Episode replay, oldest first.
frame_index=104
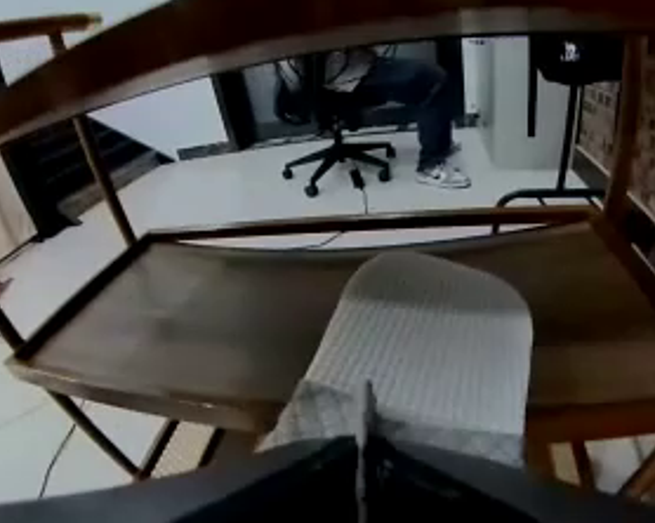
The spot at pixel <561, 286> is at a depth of 0.28 m.
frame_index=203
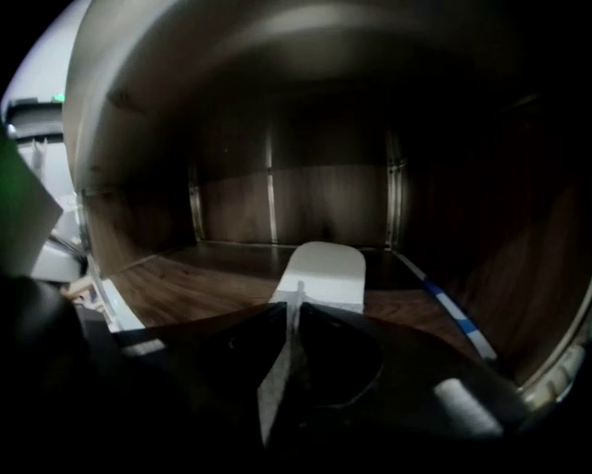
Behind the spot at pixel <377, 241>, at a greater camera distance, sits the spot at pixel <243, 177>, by 0.06 m.
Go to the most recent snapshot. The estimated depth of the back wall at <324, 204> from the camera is 0.39 m.
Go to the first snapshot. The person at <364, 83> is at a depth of 1.53 m.
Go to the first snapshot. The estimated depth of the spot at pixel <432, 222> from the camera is 0.42 m.
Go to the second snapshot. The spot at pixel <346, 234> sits 0.39 m from the camera.
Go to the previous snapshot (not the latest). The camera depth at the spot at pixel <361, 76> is 1.49 m.
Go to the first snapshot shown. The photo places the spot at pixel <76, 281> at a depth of 1.60 m.
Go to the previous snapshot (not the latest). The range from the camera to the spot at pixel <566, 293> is 0.27 m.
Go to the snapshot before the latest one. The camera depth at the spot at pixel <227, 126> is 2.85 m.
